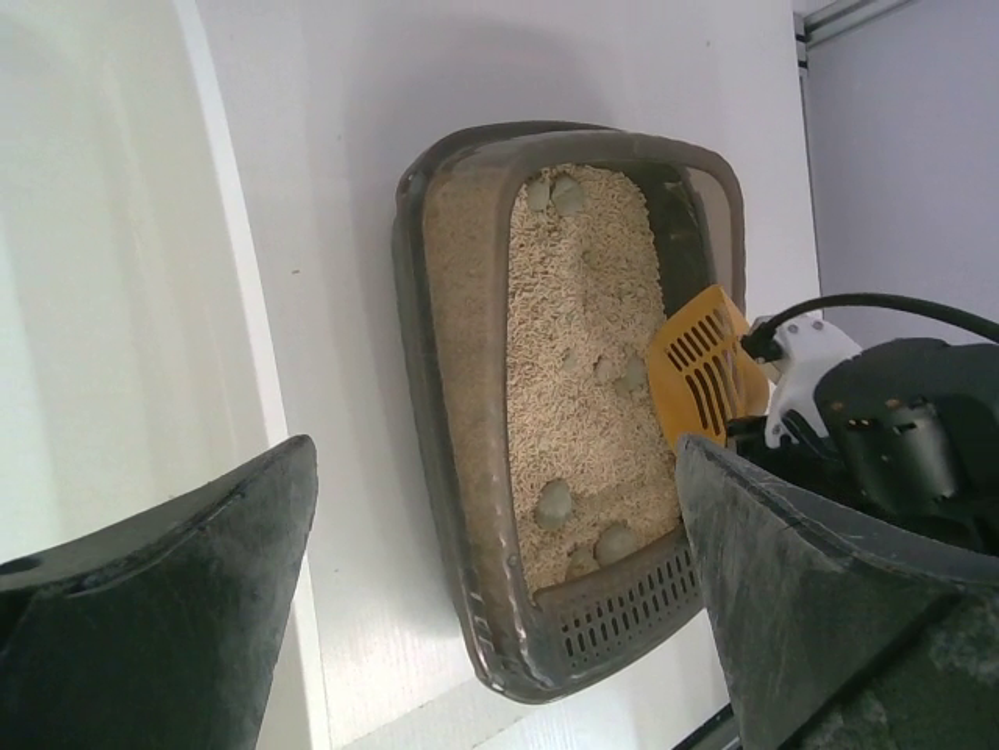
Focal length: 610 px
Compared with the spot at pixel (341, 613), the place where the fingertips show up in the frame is higher.
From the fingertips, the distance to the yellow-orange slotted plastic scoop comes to 308 millimetres.
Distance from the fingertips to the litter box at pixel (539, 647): 239 millimetres.
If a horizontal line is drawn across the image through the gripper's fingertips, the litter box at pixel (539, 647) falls below it.
